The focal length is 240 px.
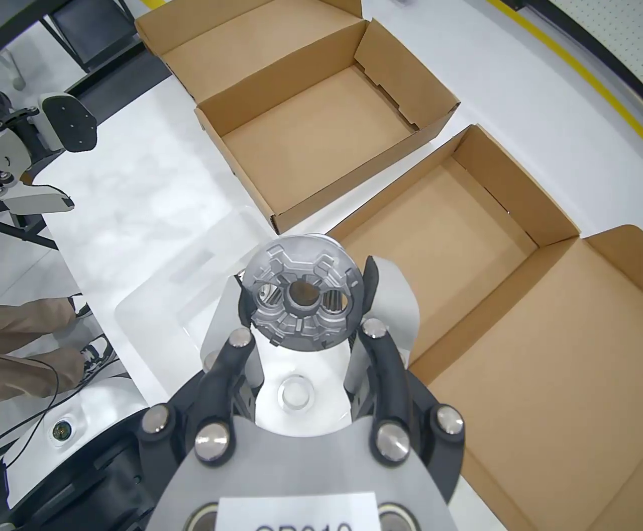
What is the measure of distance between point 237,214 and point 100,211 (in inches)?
9.01

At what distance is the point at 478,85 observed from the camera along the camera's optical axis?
435 mm

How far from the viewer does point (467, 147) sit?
35.8 cm

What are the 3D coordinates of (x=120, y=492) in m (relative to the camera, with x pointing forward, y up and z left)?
(0.471, -0.487, 0.440)

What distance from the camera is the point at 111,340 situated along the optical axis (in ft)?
1.09

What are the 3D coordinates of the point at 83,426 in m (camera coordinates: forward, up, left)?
(0.500, -0.362, 0.545)

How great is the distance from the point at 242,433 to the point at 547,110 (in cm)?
67.8

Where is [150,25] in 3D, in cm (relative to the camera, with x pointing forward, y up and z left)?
(32.9, 37.6, 26.9)

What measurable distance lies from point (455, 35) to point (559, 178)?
1.190 ft

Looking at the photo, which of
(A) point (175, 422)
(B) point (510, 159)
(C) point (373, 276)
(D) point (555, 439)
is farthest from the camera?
(B) point (510, 159)

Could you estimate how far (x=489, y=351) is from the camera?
262mm

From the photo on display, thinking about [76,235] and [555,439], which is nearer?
[555,439]

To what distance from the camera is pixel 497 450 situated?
0.23 meters

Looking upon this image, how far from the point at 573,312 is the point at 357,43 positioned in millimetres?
498

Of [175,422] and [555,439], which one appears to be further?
[555,439]

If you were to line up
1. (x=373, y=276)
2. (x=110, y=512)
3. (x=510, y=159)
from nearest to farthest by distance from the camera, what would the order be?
(x=373, y=276)
(x=510, y=159)
(x=110, y=512)

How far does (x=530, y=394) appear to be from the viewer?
241mm

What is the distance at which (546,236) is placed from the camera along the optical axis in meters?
0.33

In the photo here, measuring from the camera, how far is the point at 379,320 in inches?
3.55

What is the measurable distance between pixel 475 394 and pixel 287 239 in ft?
0.87

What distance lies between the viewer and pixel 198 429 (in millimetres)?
61

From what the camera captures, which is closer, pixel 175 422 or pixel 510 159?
pixel 175 422

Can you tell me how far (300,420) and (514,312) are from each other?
11.49 inches
